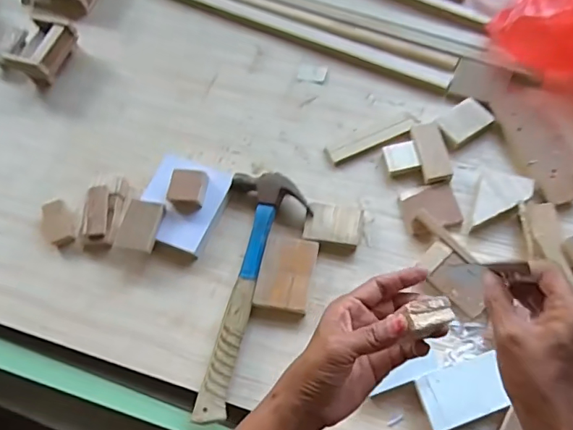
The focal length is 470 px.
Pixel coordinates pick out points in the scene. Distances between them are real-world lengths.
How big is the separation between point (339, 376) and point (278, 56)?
0.515 m

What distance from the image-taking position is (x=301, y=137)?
2.093 feet

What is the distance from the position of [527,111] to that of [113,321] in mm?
564

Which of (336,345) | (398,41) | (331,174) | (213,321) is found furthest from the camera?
(398,41)

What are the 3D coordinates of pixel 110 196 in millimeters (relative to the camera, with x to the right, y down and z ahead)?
(-221, -24, 615)

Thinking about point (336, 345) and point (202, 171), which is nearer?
point (336, 345)

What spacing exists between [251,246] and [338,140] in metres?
0.190

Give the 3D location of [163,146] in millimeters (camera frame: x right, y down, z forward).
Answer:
(-170, -96, 665)

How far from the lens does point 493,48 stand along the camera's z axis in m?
0.624

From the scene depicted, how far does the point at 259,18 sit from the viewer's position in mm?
726

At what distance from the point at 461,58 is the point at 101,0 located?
1.969 feet

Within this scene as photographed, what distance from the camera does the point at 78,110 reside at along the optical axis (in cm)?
72.5

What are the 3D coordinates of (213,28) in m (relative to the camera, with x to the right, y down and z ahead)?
(-0.114, -0.294, 0.739)

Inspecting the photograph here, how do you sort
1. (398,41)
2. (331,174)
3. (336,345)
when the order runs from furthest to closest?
(398,41) > (331,174) > (336,345)

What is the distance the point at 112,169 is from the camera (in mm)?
660

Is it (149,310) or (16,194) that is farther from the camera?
(16,194)

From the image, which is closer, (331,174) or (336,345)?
(336,345)

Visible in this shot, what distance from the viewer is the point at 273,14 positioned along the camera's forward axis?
2.362 feet

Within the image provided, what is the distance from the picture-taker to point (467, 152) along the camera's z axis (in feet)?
1.919

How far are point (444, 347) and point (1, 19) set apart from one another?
830 mm

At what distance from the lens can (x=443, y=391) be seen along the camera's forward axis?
463mm

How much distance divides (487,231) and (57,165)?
57.5 centimetres

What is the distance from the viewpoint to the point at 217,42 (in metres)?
0.724
